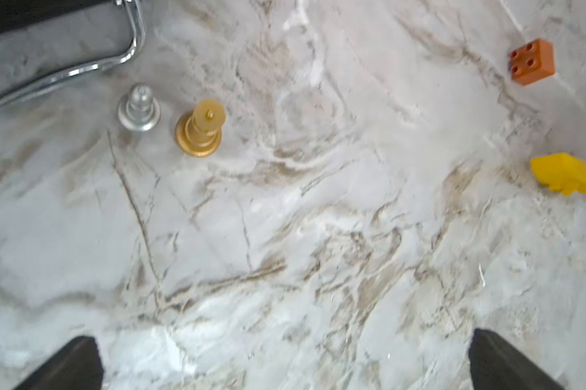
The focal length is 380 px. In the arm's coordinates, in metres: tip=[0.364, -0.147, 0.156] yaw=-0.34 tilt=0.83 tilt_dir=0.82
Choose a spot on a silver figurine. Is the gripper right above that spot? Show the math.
Silver figurine: pixel (139, 110)
Spot straight below the gripper: (187, 294)
Error right in the picture ~ -0.037 m
Error up in the picture ~ 0.099 m
Picture right, in the arm's axes = (cos(yaw), sin(yaw)) = (cos(-0.34), sin(-0.34)) = (0.943, -0.333)
Picture up, in the arm's axes = (-sin(yaw), cos(yaw)) = (0.333, 0.943)
Move = error right * picture right + error up * picture up = -0.037 * (0.943, -0.333) + 0.099 * (0.333, 0.943) = (-0.002, 0.106) m
Target = tip + move = (0.364, -0.147) + (-0.002, 0.106) = (0.362, -0.041) m
Length of the move = sqrt((-0.002)**2 + 0.106**2) = 0.106 m
Lined up (within 0.02 m)? 0.106 >= 0.02, so no
